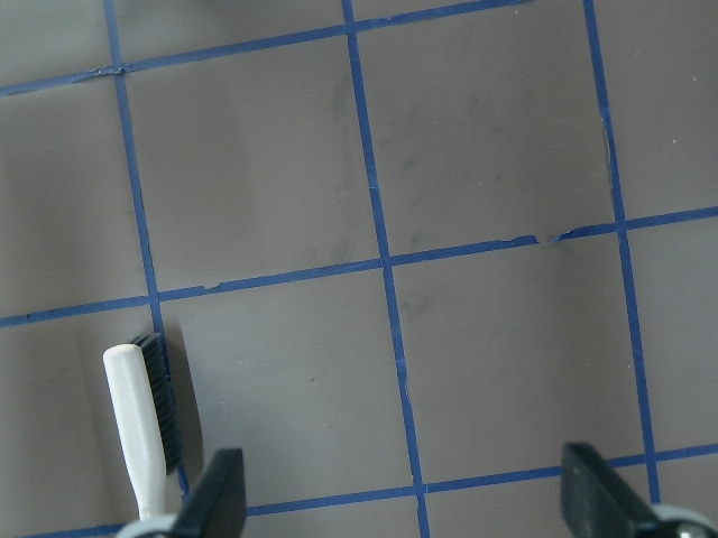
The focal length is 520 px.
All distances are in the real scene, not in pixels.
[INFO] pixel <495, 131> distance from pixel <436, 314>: 19 centimetres.
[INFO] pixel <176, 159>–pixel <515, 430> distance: 45 centimetres.
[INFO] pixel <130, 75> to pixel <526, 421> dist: 54 centimetres.
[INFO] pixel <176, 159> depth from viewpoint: 53 centimetres.
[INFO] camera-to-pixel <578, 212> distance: 52 centimetres.
